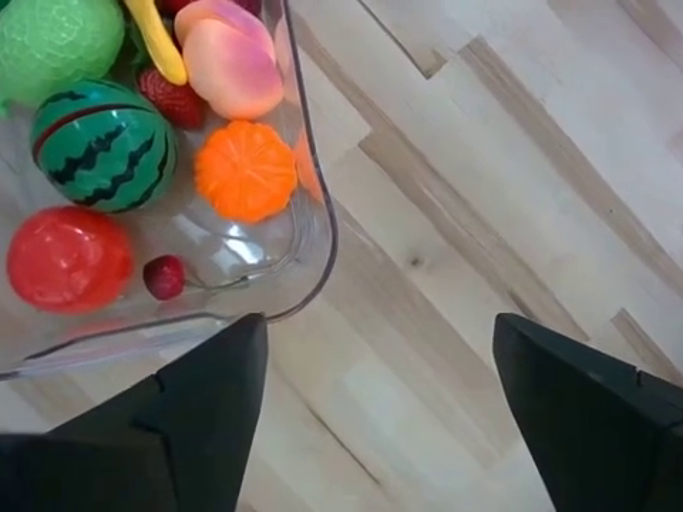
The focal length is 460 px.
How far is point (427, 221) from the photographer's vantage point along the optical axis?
0.901 ft

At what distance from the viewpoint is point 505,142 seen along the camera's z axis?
0.909 ft

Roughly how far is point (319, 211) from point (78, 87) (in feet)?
0.431

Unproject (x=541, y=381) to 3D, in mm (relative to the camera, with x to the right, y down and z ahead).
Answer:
(38, 24, 86)

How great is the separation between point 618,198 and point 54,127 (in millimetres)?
307

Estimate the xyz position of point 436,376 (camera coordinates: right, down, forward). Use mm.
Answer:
(57, 72, 277)

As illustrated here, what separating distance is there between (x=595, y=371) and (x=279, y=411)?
223mm

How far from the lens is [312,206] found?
270mm

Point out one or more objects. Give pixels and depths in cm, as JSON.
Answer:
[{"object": "striped green melon ball", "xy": [103, 144], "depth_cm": 19.9}]

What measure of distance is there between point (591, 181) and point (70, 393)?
331 millimetres

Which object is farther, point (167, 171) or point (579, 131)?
point (579, 131)

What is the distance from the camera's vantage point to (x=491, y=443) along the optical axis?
280 millimetres

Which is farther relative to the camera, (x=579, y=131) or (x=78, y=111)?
(x=579, y=131)

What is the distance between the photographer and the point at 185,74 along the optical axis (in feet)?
0.731

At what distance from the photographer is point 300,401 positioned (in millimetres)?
271

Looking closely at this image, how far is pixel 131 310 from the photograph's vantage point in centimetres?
26.3

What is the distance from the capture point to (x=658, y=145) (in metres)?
0.284
